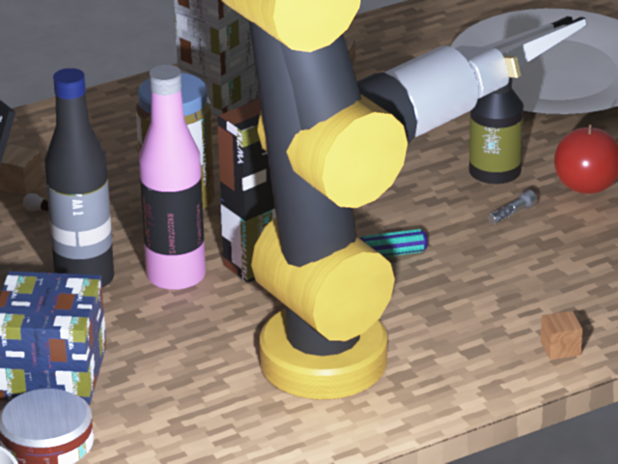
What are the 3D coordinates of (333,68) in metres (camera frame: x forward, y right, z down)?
(2.142, 0.021, -0.141)

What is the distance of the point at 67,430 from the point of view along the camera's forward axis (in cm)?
223.4

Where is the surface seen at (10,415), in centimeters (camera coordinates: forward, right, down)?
(225.5, -27.1, 16.6)

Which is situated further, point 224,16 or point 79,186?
point 224,16

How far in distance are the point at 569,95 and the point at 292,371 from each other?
0.629 meters

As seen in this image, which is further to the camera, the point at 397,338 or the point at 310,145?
the point at 397,338

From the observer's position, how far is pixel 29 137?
107.52 inches

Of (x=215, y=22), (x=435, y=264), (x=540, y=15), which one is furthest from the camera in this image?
(x=540, y=15)

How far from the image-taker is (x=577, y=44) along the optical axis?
9.444 ft

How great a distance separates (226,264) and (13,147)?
294mm

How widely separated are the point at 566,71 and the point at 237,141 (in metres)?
0.566

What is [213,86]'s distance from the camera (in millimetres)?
2744

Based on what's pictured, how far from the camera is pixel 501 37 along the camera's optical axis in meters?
2.885

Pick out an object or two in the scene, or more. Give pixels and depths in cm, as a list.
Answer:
- block (561, 334): 235.9 cm
- bottle (171, 188): 241.7 cm

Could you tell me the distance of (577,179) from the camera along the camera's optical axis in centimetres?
258.4

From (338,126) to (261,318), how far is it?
34.3cm

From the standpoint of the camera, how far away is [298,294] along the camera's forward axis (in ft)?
7.452

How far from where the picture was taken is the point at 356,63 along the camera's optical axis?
285.9cm
